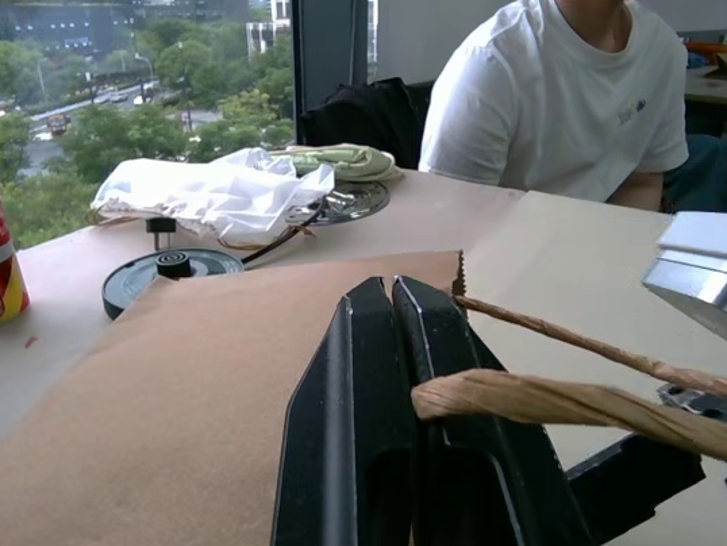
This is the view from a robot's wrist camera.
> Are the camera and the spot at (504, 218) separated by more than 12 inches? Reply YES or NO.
YES
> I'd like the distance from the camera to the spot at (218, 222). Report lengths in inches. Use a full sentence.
The range from the camera to the spot at (218, 222) is 20.5 inches.
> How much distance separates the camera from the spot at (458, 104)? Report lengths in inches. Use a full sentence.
The spot at (458, 104) lies at roughly 34.2 inches from the camera.
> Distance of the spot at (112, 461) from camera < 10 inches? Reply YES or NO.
YES
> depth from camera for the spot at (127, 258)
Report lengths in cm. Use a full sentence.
The distance from the camera to the spot at (127, 258) is 51.3 centimeters.
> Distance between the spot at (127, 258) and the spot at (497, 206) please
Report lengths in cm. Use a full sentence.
distance from the spot at (127, 258) to the spot at (497, 206) is roughly 44.3 centimeters
